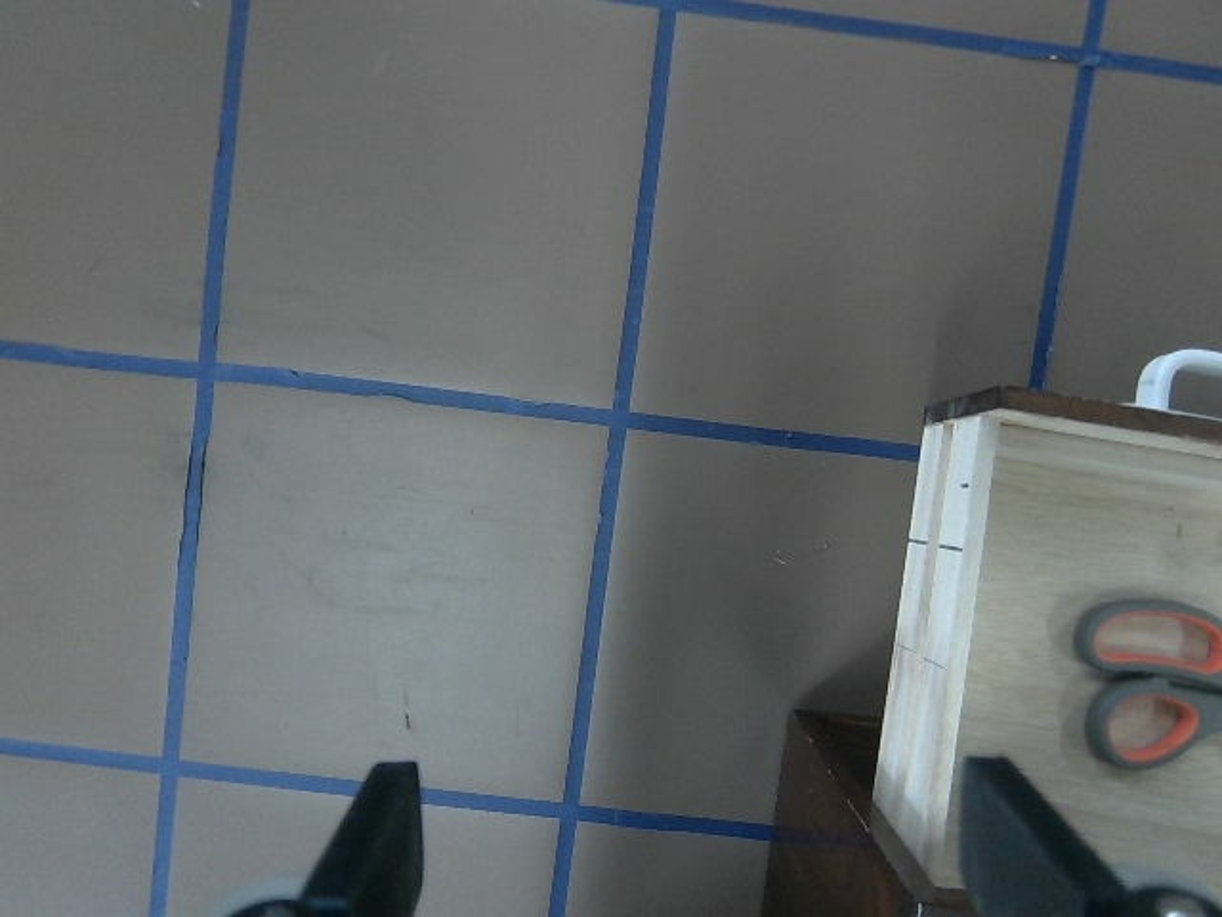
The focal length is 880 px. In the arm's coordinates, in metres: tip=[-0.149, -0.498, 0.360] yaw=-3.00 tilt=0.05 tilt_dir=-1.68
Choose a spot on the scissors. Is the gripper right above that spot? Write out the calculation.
Scissors: at (1159, 644)
Where the gripper would land: (630, 521)
Error right in the picture ~ 0.244 m
Error up in the picture ~ -0.046 m
Picture right, in the arm's axes = (cos(yaw), sin(yaw)) = (cos(-3.00), sin(-3.00)) = (-0.990, -0.141)
Picture up, in the arm's axes = (-sin(yaw), cos(yaw)) = (0.141, -0.990)
Move = error right * picture right + error up * picture up = 0.244 * (-0.990, -0.141) + (-0.046) * (0.141, -0.990) = (-0.248, 0.011) m
Target = tip + move = (-0.149, -0.498) + (-0.248, 0.011) = (-0.397, -0.487) m
Length of the move = sqrt((-0.248)**2 + 0.011**2) = 0.248 m
Lined up (within 0.02 m)? 0.248 >= 0.02, so no
